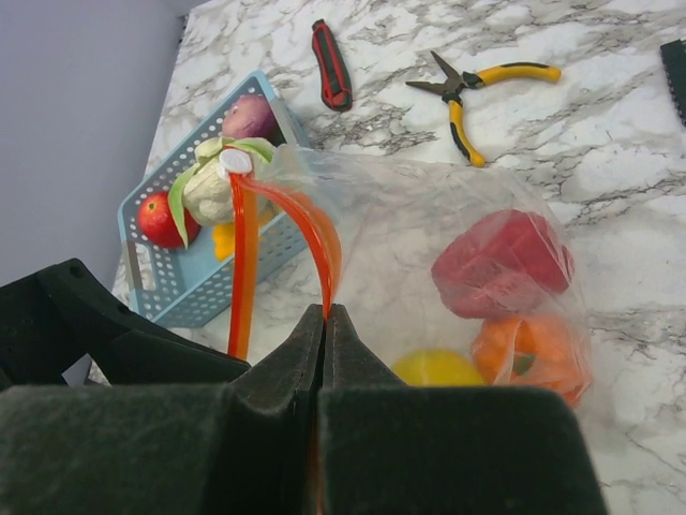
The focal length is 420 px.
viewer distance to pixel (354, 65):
54.2 centimetres
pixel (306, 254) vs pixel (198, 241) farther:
pixel (198, 241)
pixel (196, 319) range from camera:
54.1 centimetres
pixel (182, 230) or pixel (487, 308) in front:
pixel (487, 308)
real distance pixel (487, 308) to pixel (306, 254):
24.4 centimetres
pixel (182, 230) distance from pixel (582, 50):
43.2 centimetres
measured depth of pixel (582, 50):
39.3 centimetres
